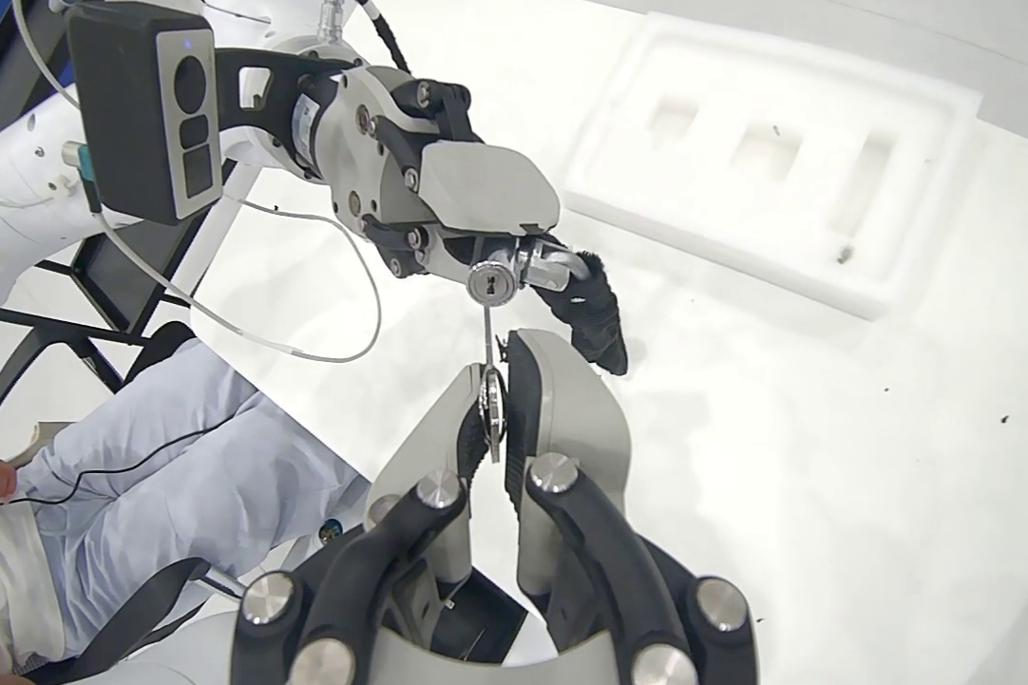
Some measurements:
Q1. How long is the white foam tray at x=771, y=155 in reality? Round it.
A1. around 32 cm

Q2. How much is the width of the white foam tray at x=771, y=155? Round it.
A2. About 22 cm.

Q3. From the camera's point of view, which is nearer: the white foam tray at x=771, y=155 or the keyhole at x=491, y=284?
A3. The keyhole is closest.

